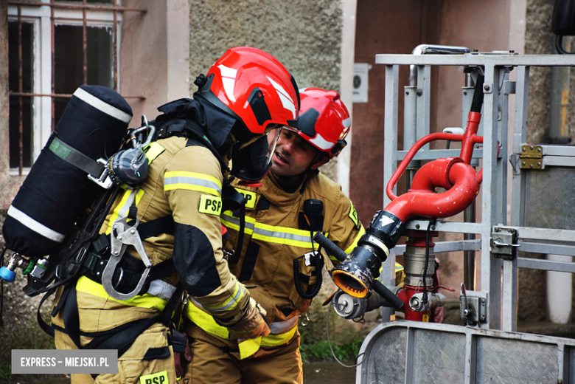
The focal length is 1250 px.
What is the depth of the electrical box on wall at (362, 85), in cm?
1089.8
